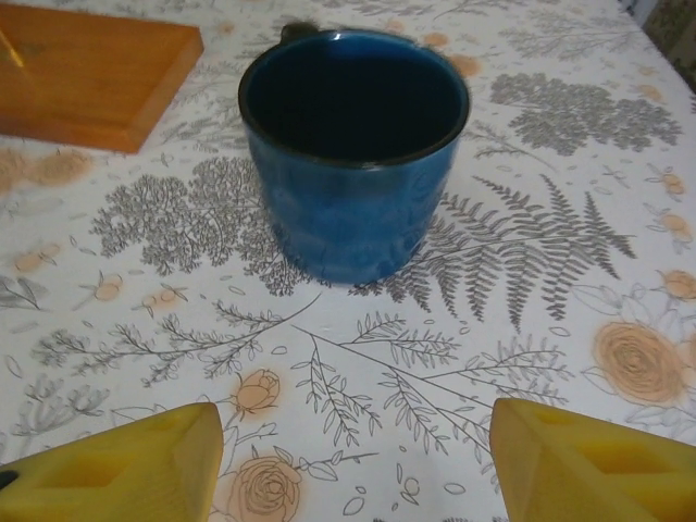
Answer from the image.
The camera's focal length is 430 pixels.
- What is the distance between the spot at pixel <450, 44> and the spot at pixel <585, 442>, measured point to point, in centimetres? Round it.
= 34
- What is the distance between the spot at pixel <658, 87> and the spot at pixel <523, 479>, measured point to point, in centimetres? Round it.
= 36
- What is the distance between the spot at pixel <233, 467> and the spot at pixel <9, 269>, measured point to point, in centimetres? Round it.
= 15
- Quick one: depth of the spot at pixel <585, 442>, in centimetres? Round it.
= 7
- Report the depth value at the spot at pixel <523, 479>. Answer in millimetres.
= 78
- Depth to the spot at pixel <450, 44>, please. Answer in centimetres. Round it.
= 34
